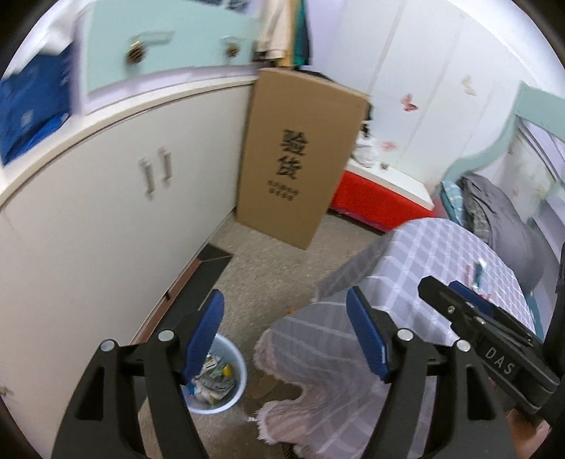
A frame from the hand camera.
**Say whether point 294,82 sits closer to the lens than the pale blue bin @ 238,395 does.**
Nope

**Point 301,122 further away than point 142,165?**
Yep

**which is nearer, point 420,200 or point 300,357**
point 300,357

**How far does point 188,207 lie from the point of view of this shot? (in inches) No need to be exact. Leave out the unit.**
29

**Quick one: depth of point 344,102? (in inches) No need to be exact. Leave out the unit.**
26

